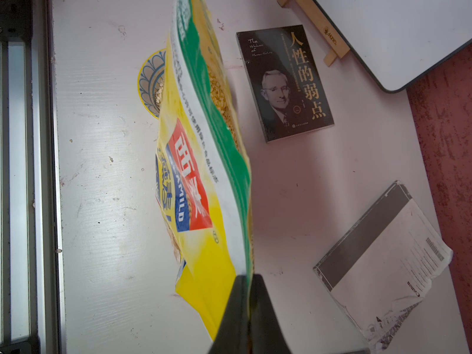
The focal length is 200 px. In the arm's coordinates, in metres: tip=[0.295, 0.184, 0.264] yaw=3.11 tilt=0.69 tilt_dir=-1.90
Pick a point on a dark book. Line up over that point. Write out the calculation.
Dark book: pixel (290, 97)
Where the gripper would land: (212, 234)
Error right in the picture ≈ 0.137 m
Error up in the picture ≈ 0.239 m
Picture right, in the arm's axes = (cos(yaw), sin(yaw)) = (cos(3.11), sin(3.11)) = (-1.000, 0.032)
Picture up, in the arm's axes = (-sin(yaw), cos(yaw)) = (-0.032, -1.000)
Move = error right × picture right + error up × picture up = 0.137 × (-1.000, 0.032) + 0.239 × (-0.032, -1.000) = (-0.145, -0.235) m
Target = tip + move = (0.295, 0.184) + (-0.145, -0.235) = (0.150, -0.051) m
Distance to move = √((-0.145)² + (-0.235)²) = 0.276 m
Already lined up (within 0.02 m)? 0.276 ≥ 0.02, so no
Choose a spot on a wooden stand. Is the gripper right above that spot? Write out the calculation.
Wooden stand: pixel (339, 46)
Where the gripper would land: (212, 234)
Error right in the picture ≈ 0.220 m
Error up in the picture ≈ 0.326 m
Picture right, in the arm's axes = (cos(yaw), sin(yaw)) = (cos(3.11), sin(3.11)) = (-1.000, 0.032)
Picture up, in the arm's axes = (-sin(yaw), cos(yaw)) = (-0.032, -1.000)
Move = error right × picture right + error up × picture up = 0.220 × (-1.000, 0.032) + 0.326 × (-0.032, -1.000) = (-0.230, -0.319) m
Target = tip + move = (0.295, 0.184) + (-0.230, -0.319) = (0.065, -0.135) m
Distance to move = √((-0.230)² + (-0.319)²) = 0.393 m
Lined up (within 0.02 m)? 0.393 ≥ 0.02, so no
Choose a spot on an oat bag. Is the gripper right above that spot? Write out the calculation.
Oat bag: pixel (203, 162)
Where the gripper would land: (212, 234)
Error right in the picture ≈ -0.023 m
Error up in the picture ≈ 0.054 m
Picture right, in the arm's axes = (cos(yaw), sin(yaw)) = (cos(3.11), sin(3.11)) = (-1.000, 0.032)
Picture up, in the arm's axes = (-sin(yaw), cos(yaw)) = (-0.032, -1.000)
Move = error right × picture right + error up × picture up = -0.023 × (-1.000, 0.032) + 0.054 × (-0.032, -1.000) = (0.021, -0.055) m
Target = tip + move = (0.295, 0.184) + (0.021, -0.055) = (0.316, 0.129) m
Distance to move = √(0.021² + (-0.055)²) = 0.059 m
Lined up (within 0.02 m)? 0.059 ≥ 0.02, so no
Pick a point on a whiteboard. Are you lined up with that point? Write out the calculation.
Whiteboard: pixel (402, 36)
Where the gripper would land: (212, 234)
Error right in the picture ≈ 0.297 m
Error up in the picture ≈ 0.312 m
Picture right, in the arm's axes = (cos(yaw), sin(yaw)) = (cos(3.11), sin(3.11)) = (-1.000, 0.032)
Picture up, in the arm's axes = (-sin(yaw), cos(yaw)) = (-0.032, -1.000)
Move = error right × picture right + error up × picture up = 0.297 × (-1.000, 0.032) + 0.312 × (-0.032, -1.000) = (-0.307, -0.302) m
Target = tip + move = (0.295, 0.184) + (-0.307, -0.302) = (-0.012, -0.118) m
Distance to move = √((-0.307)² + (-0.302)²) = 0.431 m
Lined up (within 0.02 m)? 0.431 ≥ 0.02, so no
